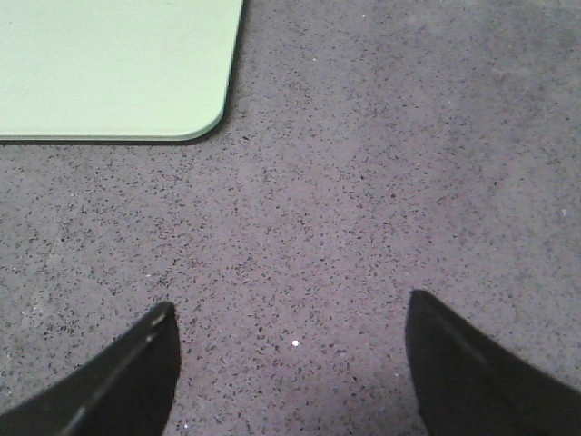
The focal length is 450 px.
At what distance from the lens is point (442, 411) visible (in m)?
0.094

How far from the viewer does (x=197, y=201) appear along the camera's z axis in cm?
32.5

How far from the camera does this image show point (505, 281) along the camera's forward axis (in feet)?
0.912

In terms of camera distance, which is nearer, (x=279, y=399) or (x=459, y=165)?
(x=279, y=399)

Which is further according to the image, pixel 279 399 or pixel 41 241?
pixel 41 241

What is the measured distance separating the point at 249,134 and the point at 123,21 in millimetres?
210

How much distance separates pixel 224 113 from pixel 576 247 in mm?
273

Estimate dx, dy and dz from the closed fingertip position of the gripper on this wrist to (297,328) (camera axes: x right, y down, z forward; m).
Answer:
(0.003, 0.040, 0.150)

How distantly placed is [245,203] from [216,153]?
0.055 m

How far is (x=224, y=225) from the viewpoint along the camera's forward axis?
311 millimetres

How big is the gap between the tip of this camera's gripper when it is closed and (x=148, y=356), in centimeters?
4.0

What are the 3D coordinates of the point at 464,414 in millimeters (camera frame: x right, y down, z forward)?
(32, 38, 83)

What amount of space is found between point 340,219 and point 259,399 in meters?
0.127

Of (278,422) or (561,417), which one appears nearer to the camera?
(561,417)

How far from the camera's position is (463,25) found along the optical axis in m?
0.430

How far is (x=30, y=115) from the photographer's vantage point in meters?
0.379

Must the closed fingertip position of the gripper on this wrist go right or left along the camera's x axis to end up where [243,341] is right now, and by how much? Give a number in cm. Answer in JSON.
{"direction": "left", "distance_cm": 2.9}

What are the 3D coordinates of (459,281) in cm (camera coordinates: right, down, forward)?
(10.7, 4.6, 27.9)

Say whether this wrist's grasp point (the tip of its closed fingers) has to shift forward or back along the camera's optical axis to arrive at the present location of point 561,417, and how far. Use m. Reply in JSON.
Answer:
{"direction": "back", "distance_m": 0.054}

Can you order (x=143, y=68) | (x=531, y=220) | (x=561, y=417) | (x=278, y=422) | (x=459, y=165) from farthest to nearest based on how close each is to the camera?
(x=143, y=68)
(x=459, y=165)
(x=531, y=220)
(x=278, y=422)
(x=561, y=417)

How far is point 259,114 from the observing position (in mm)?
374

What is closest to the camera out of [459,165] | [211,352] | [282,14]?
[211,352]

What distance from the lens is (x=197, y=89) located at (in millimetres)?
390

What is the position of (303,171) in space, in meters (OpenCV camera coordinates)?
(0.012, -0.027, 0.337)

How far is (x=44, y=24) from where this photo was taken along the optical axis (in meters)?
0.459

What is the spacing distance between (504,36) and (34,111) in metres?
0.423

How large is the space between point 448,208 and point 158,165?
217mm
